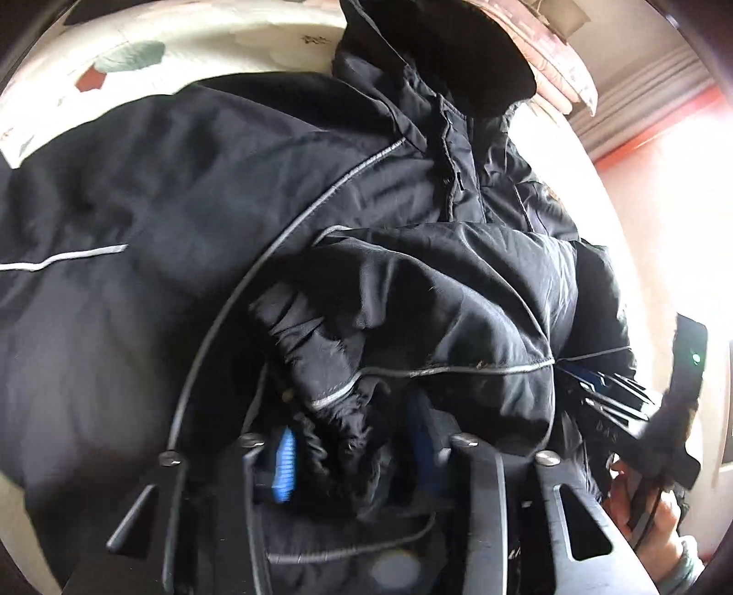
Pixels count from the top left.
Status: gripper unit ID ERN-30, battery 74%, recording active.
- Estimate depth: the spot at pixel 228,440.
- Around 97 mm.
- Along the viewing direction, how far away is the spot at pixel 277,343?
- Around 88 mm.
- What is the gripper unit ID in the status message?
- ERN-30
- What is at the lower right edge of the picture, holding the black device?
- A person's hand
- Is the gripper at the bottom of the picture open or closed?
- Open
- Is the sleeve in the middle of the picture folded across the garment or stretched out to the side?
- The sleeve is folded across the front of the garment.
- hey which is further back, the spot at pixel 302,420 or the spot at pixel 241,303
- The spot at pixel 241,303.
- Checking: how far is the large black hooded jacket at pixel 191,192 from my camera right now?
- Around 111 mm.
